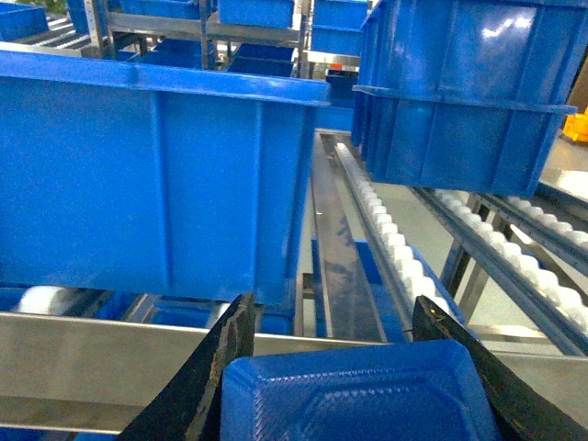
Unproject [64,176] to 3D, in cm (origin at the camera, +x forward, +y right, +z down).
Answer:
(25.2, -16.2, -3.6)

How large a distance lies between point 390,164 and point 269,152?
1.621 feet

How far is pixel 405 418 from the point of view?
0.060m

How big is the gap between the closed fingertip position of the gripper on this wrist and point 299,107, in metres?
0.170

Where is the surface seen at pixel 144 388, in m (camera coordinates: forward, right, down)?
(0.251, -0.107, 0.108)

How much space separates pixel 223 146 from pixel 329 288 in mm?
135

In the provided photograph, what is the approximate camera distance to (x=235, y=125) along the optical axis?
0.238 metres

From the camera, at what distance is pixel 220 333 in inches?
3.28

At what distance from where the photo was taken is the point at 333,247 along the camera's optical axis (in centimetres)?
36.7

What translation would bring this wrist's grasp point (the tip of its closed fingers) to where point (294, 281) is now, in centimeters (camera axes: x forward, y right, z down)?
(20.4, -1.5, 2.0)

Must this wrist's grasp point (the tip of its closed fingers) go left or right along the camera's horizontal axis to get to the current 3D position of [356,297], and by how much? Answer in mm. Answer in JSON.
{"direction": "right", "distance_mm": 33}

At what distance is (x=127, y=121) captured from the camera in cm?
23.6

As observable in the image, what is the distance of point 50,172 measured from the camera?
0.823 feet

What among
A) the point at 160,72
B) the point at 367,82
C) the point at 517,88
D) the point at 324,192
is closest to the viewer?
the point at 160,72

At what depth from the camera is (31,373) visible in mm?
249

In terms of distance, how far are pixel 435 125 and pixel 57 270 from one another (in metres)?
0.611

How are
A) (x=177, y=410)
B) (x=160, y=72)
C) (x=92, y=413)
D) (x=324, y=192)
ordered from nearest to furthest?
(x=177, y=410), (x=160, y=72), (x=92, y=413), (x=324, y=192)

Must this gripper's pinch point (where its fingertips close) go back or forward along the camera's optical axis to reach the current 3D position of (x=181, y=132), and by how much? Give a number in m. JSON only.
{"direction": "forward", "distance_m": 0.139}

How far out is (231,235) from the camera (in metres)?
0.272

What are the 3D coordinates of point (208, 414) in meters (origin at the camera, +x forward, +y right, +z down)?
(0.062, -0.016, 0.031)

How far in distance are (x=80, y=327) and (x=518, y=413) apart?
250 mm

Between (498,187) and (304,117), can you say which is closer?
(304,117)

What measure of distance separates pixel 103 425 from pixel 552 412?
0.289 meters

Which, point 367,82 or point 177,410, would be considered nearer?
point 177,410

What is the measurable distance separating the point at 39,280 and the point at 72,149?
4.64 inches

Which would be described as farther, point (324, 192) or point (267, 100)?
point (324, 192)

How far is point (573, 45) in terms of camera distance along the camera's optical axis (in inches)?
23.84
